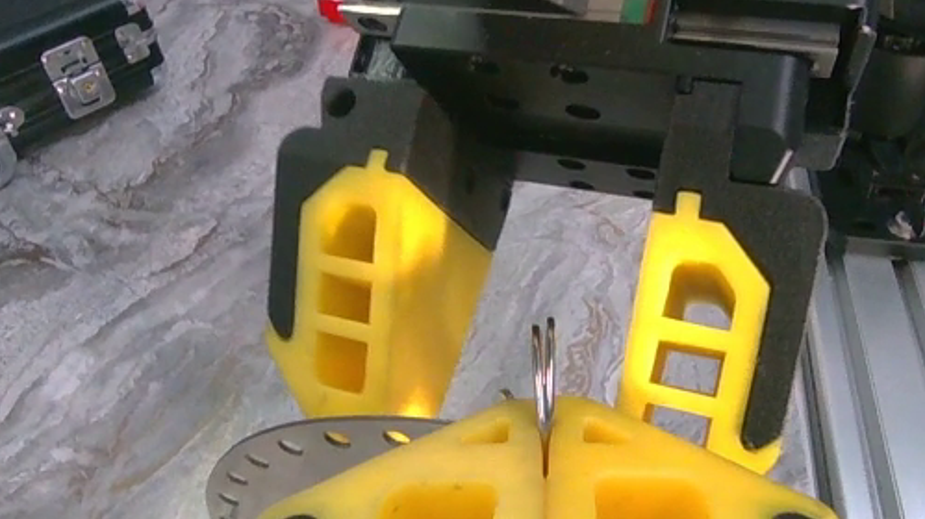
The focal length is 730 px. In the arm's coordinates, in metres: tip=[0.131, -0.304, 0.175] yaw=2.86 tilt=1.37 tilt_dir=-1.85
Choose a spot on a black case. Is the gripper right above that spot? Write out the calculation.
Black case: at (41, 45)
Spot straight below the gripper: below the image
Gap right in the image ≈ -0.259 m
Gap up in the image ≈ 0.281 m
Image right, in the arm's axes = (cos(yaw), sin(yaw)) = (cos(2.86), sin(2.86)) = (-0.961, 0.278)
Image up, in the arm's axes = (-sin(yaw), cos(yaw)) = (-0.278, -0.961)
Move = gap right × image right + gap up × image up = -0.259 × (-0.961, 0.278) + 0.281 × (-0.278, -0.961) = (0.171, -0.342) m
Goal = tip + move = (0.131, -0.304) + (0.171, -0.342) = (0.302, -0.646) m
Distance to move = √(0.171² + (-0.342)²) = 0.382 m
Lined up (within 0.02 m)? 0.382 ≥ 0.02, so no
